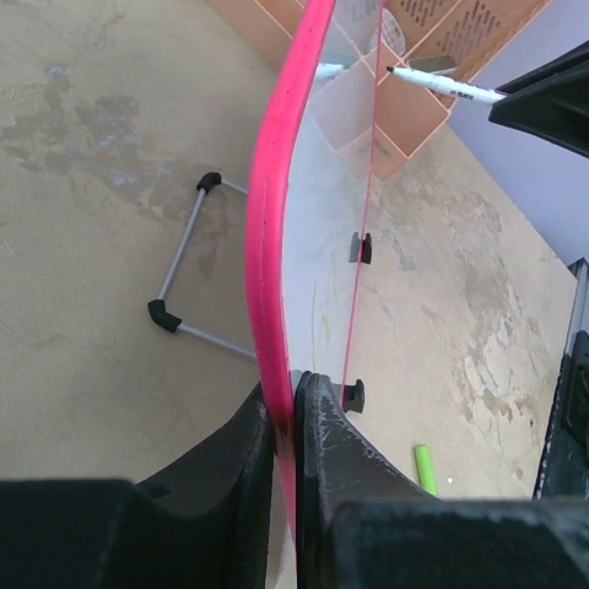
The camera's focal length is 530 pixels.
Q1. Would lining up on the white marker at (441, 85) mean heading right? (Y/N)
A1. Y

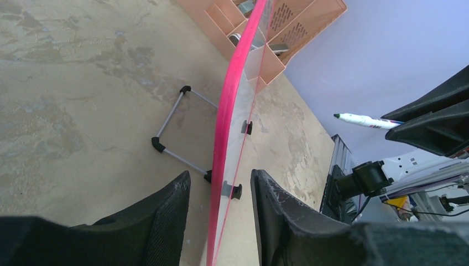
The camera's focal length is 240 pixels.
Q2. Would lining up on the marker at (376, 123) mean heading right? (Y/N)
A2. Y

